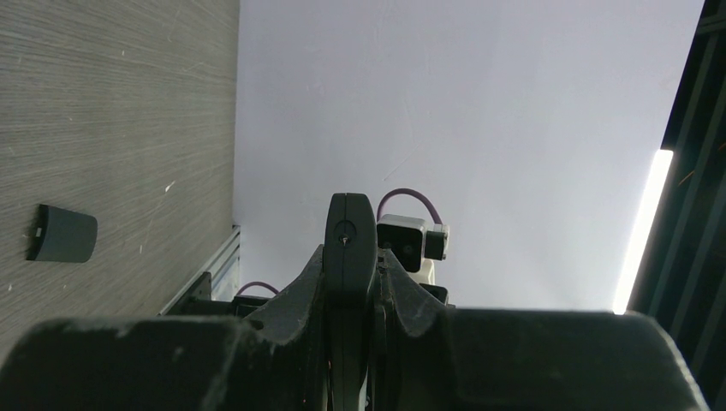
Input: Who's closer to the camera, pixel (x=384, y=111) or pixel (x=24, y=235)?
Output: pixel (x=24, y=235)
Input: Checking: how far is pixel (x=159, y=44) from my camera right now? (Unit: millimeters)
Output: approximately 390 millimetres
Input: How far off is pixel (x=543, y=132) from whoever took this picture? (Unit: millimeters)
Output: approximately 792 millimetres
Input: How far back from the lens is pixel (x=304, y=155)? (Unit: millimeters)
Output: approximately 769 millimetres
